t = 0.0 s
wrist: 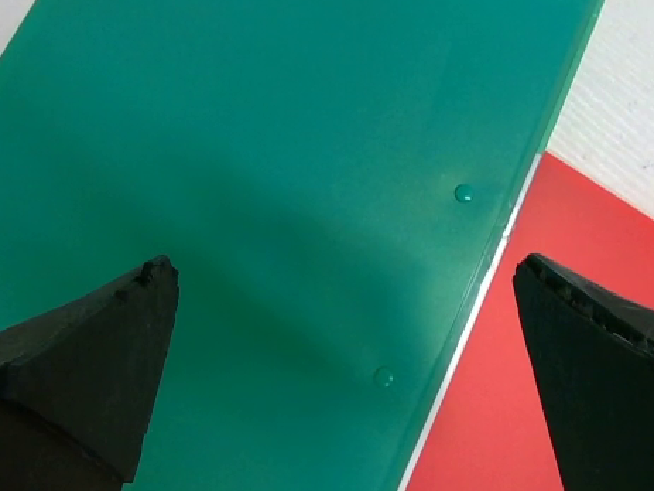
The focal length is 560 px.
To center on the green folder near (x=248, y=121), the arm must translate left.
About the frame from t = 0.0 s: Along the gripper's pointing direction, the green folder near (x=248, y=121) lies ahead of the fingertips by 0.10 m.
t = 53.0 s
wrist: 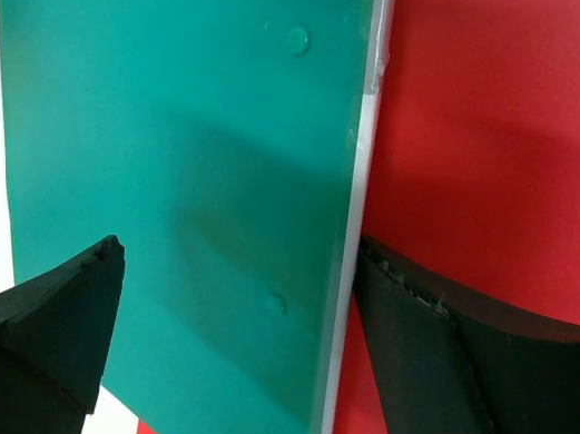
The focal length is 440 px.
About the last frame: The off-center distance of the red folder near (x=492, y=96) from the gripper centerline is 0.07 m to the right.
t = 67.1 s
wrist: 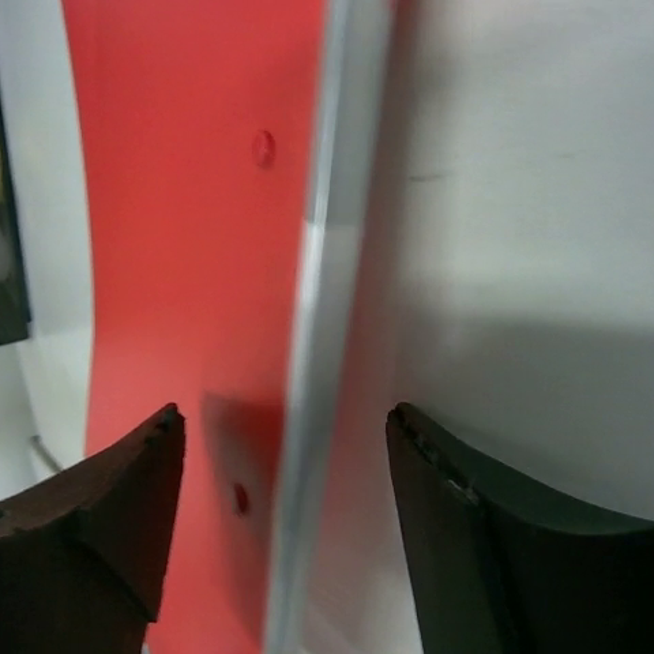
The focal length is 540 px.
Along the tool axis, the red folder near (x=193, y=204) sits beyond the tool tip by 0.08 m.
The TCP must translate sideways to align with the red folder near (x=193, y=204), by 0.03 m to the left.
